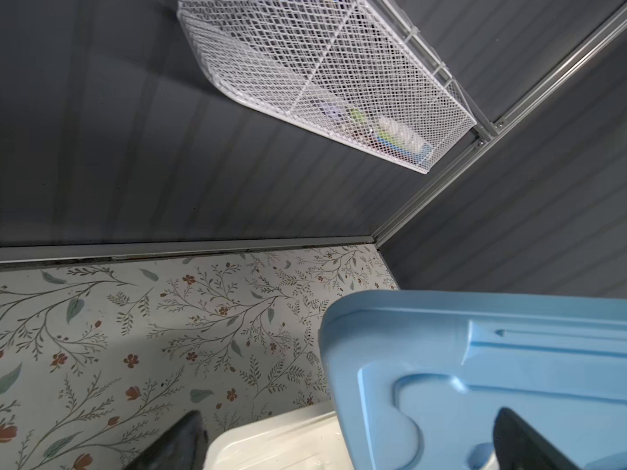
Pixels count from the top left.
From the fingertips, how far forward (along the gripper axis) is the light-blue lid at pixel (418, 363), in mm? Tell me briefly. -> About 40 mm.
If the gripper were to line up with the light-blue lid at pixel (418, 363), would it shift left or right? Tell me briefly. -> Confirmed: right.
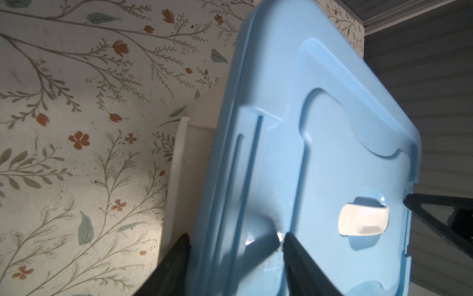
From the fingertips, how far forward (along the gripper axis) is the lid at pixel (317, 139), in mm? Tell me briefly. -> About 37 mm.
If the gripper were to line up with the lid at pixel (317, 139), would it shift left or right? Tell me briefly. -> Confirmed: right.
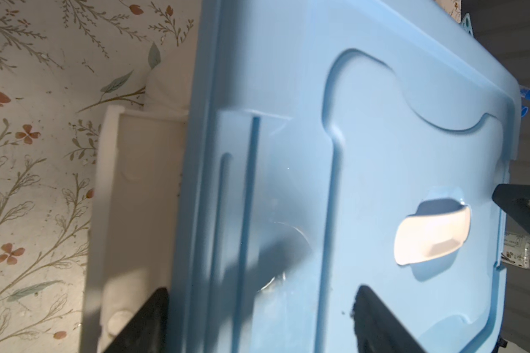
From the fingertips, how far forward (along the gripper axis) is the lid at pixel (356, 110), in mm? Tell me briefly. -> About 45 mm.
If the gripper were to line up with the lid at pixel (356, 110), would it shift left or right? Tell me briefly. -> Confirmed: right.
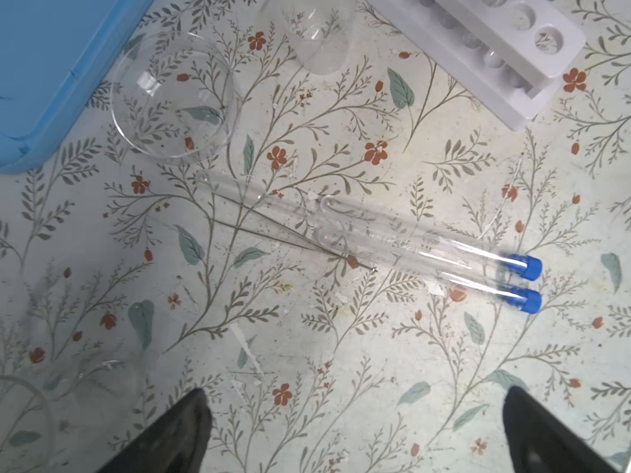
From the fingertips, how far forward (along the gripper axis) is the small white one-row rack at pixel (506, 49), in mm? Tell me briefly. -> About 152 mm.
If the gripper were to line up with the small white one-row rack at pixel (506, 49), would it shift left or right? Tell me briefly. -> Confirmed: right.
